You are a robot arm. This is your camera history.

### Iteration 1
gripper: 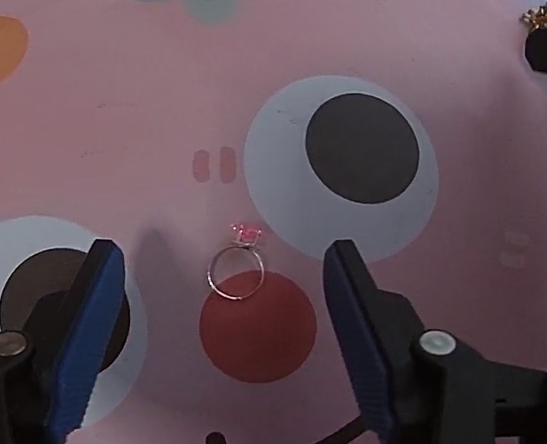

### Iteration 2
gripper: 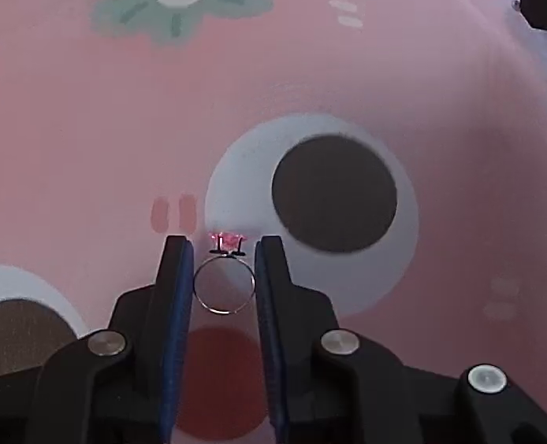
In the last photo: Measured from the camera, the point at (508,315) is 0.149 m away.
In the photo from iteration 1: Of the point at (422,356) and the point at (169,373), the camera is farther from the point at (169,373).
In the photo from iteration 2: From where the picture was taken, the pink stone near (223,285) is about 0.145 m away.
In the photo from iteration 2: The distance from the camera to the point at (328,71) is 0.172 m.
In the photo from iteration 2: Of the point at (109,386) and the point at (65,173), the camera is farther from the point at (65,173).
